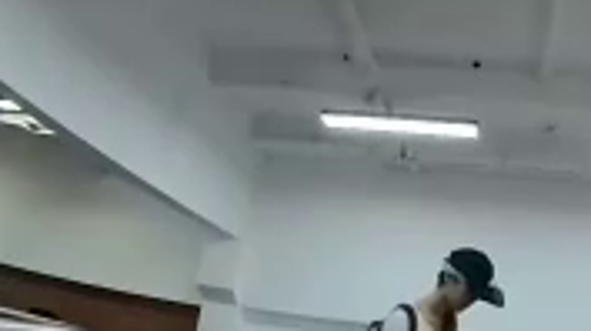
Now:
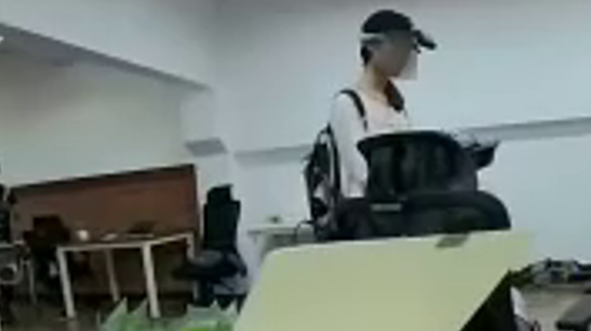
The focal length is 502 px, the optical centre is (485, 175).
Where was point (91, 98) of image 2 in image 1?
[120, 213]
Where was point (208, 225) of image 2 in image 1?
out of view
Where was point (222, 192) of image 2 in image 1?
out of view
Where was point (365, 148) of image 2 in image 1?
out of view
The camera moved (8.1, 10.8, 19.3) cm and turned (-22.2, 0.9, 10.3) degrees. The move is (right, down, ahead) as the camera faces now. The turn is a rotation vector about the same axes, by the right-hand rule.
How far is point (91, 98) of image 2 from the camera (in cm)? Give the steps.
Match in image 1: (120, 213)
Lens distortion: too large to triangulate
Depth: about 456.8 cm
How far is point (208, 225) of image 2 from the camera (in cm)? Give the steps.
Match in image 1: out of view, so can't triangulate
Depth: about 449.6 cm
